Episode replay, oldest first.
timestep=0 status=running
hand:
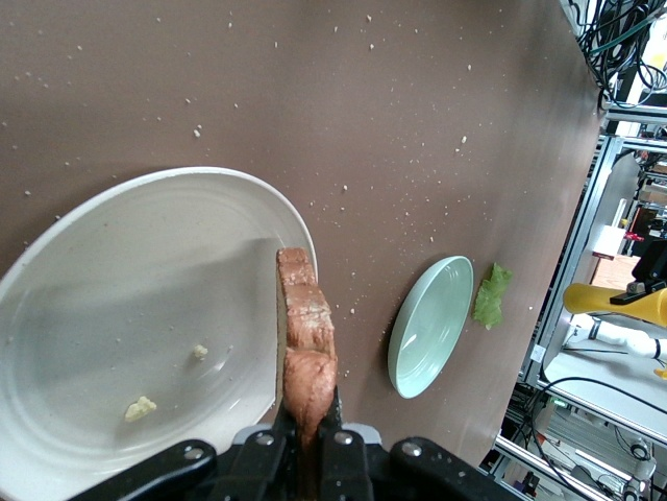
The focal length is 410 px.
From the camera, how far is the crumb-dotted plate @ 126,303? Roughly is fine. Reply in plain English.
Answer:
The crumb-dotted plate @ 126,303 lies at roughly 203 millimetres from the camera.
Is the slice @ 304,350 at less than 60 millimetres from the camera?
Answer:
No
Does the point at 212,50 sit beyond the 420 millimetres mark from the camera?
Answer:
No
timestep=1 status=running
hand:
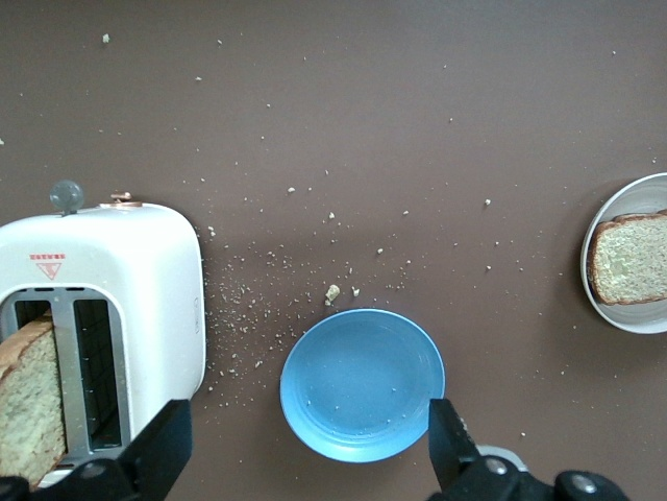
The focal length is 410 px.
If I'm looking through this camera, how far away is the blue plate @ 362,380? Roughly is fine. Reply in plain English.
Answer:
The photo places the blue plate @ 362,380 at a depth of 497 millimetres.
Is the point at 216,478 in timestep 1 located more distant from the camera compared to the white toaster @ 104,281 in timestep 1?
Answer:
Yes
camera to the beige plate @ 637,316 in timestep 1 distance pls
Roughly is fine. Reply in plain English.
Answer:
The estimated depth of the beige plate @ 637,316 in timestep 1 from the camera is 503 millimetres.
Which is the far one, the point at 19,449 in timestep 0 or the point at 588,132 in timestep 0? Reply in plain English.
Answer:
Between the point at 19,449 in timestep 0 and the point at 588,132 in timestep 0, the greater distance from the camera belongs to the point at 588,132 in timestep 0.
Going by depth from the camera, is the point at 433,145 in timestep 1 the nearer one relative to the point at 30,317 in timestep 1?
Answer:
No
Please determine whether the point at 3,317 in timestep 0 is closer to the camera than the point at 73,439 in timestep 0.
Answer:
Yes
